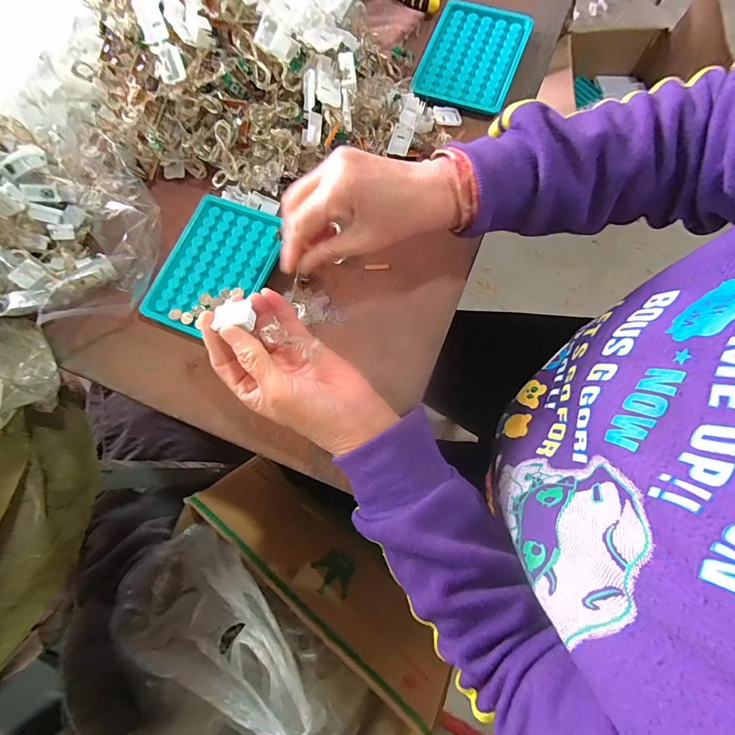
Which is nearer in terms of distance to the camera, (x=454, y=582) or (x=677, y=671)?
(x=677, y=671)

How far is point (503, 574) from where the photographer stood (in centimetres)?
25.6

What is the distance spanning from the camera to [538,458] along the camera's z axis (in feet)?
0.948

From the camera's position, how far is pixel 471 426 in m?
0.568

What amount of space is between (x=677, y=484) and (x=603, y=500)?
0.145 feet

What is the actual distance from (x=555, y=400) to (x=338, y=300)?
0.663 ft

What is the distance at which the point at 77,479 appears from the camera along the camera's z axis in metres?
0.433

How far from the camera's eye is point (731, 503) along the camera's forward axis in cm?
16.2

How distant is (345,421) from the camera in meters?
0.268

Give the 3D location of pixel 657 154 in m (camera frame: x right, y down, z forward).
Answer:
(0.196, -0.143, 0.261)

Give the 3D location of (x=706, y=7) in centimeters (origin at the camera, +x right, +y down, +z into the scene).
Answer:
(87.7, -93.3, 100.3)

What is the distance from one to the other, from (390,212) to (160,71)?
0.257 metres

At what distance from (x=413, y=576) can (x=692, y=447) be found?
0.184 metres

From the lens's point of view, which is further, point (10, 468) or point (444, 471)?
point (10, 468)

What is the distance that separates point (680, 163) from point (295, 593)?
23.16 inches

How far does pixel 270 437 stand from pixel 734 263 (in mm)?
329

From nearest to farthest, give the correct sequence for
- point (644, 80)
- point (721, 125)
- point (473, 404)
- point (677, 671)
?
point (677, 671) < point (721, 125) < point (473, 404) < point (644, 80)

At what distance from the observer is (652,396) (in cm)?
21.1

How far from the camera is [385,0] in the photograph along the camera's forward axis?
0.431 m

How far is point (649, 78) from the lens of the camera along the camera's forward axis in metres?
1.187

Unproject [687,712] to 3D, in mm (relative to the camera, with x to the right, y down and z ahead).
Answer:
(116, 125, 140)

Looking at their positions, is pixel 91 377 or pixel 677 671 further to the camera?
pixel 91 377

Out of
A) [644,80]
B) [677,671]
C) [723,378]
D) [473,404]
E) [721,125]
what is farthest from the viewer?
[644,80]
